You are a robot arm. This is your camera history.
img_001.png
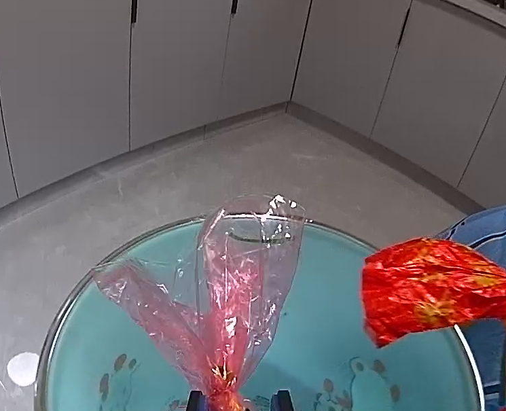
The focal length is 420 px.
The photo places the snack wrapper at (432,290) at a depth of 15.0cm.
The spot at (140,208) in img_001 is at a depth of 120.9cm.
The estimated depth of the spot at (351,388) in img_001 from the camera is 29.0cm.
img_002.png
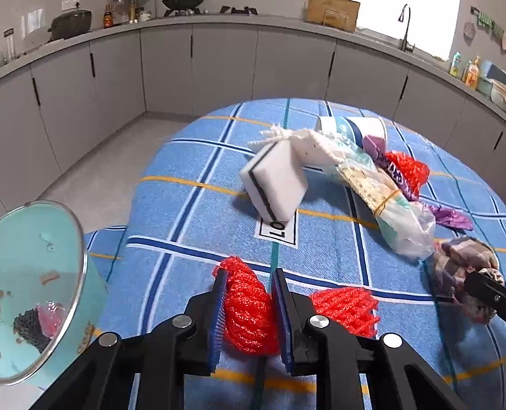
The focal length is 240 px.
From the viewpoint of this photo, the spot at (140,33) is 120.1cm away.
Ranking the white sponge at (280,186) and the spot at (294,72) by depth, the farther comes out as the spot at (294,72).
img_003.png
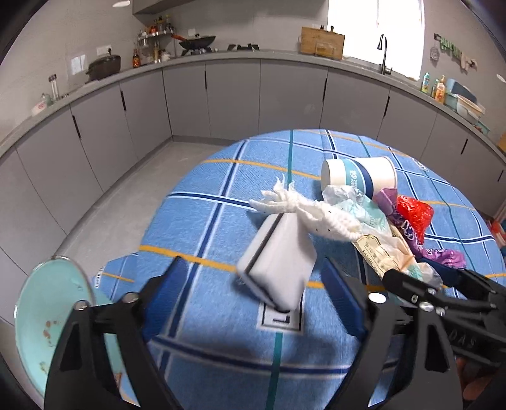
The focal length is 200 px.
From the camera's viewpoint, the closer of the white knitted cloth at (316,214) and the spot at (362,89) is the white knitted cloth at (316,214).
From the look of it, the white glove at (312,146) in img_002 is 19.7cm from the camera.
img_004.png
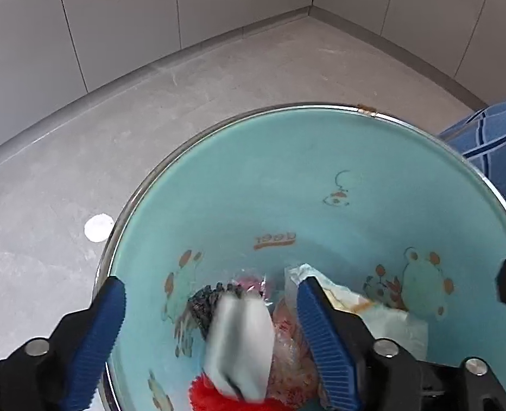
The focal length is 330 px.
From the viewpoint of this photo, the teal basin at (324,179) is 22.7cm away.
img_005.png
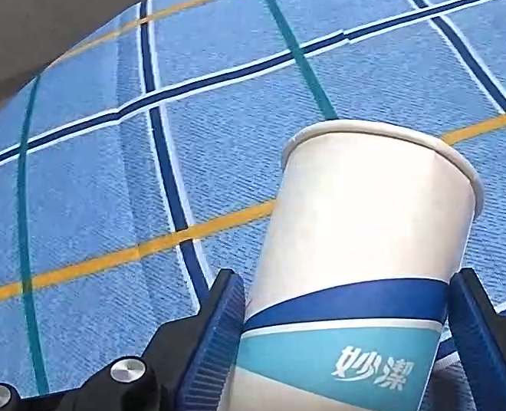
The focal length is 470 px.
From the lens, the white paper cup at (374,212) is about 10.7cm away.
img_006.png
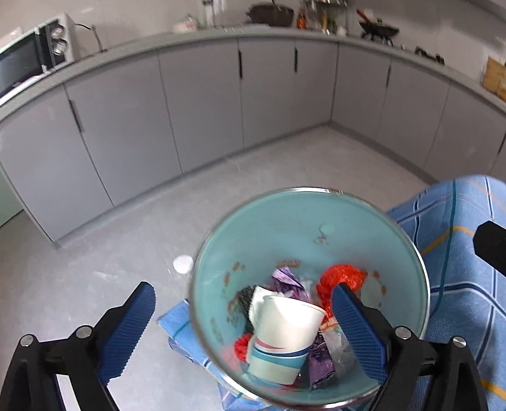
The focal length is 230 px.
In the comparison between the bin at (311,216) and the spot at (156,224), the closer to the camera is the bin at (311,216).
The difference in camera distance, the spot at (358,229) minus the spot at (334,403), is 15.3cm.
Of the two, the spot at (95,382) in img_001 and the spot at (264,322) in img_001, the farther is the spot at (95,382) in img_001.
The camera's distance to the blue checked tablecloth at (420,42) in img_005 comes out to 21.6cm.
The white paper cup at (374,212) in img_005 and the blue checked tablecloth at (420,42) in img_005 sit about 14.7cm from each other.
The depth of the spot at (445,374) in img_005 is 13.7cm.
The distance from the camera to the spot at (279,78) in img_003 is 103.7cm.
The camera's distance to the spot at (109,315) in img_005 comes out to 17.8cm.
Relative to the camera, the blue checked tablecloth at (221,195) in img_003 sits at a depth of 22.3cm.
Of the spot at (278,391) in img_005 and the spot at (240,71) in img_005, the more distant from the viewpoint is the spot at (240,71) in img_005.
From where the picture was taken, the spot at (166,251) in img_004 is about 17.6cm away.
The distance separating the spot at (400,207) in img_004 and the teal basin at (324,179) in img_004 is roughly 5.9cm.
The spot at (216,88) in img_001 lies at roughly 145.9cm from the camera.
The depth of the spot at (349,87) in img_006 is 140.2cm.
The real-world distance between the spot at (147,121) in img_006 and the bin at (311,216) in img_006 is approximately 88.1cm.
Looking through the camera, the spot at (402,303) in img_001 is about 15.0cm away.
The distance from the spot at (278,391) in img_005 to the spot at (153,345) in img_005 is 2.9cm.
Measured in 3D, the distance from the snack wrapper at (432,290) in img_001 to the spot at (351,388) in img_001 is 17.5cm.
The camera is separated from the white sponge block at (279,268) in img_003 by 11.4cm.
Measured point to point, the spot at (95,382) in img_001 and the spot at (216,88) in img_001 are 135.5cm apart.
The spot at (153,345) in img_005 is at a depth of 9.3cm.
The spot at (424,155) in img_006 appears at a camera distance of 117.5cm.
